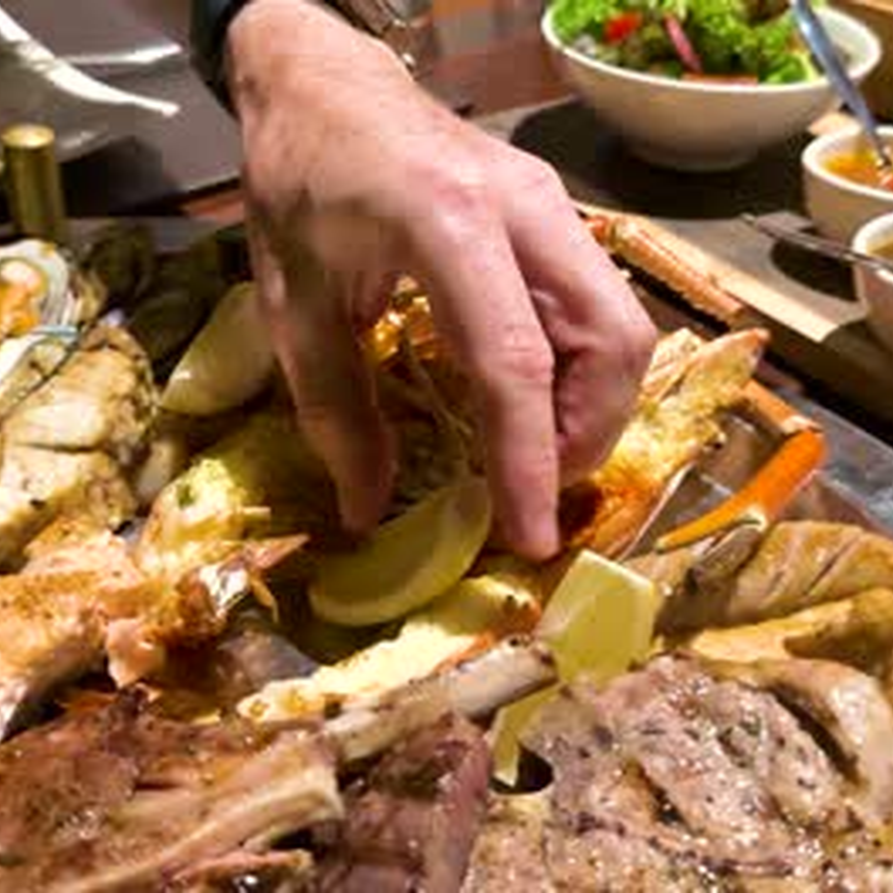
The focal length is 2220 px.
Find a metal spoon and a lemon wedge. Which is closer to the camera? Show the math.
Metal spoon: at (833, 248), depth ~ 83.5 cm
Lemon wedge: at (583, 640), depth ~ 60.1 cm
Compare the depths: 60.1 < 83.5
Answer: lemon wedge
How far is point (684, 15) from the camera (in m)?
0.975
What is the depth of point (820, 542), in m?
0.639
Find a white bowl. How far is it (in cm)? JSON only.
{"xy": [871, 201], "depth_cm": 87.8}
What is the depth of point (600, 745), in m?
0.561
